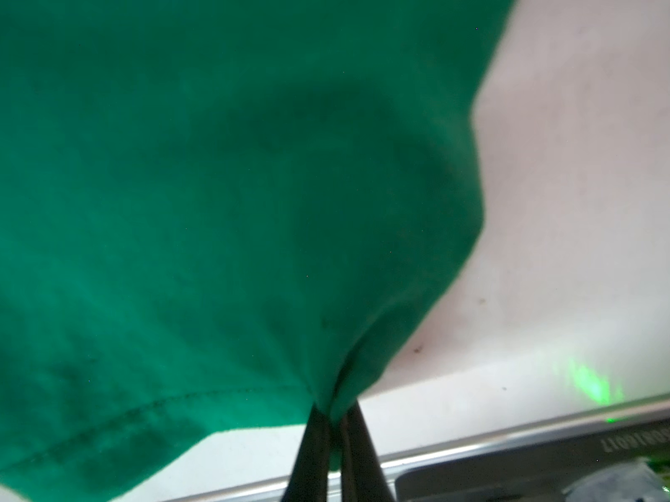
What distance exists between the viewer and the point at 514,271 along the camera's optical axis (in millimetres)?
69

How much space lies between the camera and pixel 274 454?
11.8cm

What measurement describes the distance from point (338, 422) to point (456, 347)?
40mm

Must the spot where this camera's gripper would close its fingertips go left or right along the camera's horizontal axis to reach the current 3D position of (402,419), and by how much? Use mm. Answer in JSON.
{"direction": "right", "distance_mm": 28}

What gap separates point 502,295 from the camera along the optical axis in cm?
7.4

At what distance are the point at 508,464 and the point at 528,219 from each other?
0.119 metres

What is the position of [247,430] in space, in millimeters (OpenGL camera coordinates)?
(-34, -65, -108)

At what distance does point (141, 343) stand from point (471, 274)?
0.083m

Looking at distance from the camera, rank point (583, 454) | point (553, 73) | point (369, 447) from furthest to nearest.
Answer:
point (583, 454), point (369, 447), point (553, 73)

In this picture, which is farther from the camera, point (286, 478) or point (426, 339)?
point (286, 478)

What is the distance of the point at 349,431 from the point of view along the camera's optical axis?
2.94 inches

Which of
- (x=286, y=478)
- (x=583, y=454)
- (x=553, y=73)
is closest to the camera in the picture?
(x=553, y=73)

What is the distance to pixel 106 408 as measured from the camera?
0.079m

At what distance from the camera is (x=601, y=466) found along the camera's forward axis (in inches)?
3.82

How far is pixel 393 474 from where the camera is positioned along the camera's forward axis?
13.7 cm

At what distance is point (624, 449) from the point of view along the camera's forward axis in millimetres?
96

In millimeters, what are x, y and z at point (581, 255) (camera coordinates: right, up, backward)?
(58, -1, -67)

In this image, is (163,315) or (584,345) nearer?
(163,315)

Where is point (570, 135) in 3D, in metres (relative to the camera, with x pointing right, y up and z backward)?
(0.043, 0.020, -0.052)

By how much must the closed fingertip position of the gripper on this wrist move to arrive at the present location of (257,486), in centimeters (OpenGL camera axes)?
(-3.4, -5.5, -4.0)

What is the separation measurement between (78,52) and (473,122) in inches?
2.46

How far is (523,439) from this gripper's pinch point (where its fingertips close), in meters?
0.086

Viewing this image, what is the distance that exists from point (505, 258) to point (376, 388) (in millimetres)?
57

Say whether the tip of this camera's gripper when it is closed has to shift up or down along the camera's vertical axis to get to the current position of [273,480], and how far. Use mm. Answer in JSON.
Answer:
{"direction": "down", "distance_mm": 50}

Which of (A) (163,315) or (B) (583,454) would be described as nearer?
(A) (163,315)

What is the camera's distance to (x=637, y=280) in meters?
0.071

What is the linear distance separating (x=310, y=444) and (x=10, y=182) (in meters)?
0.078
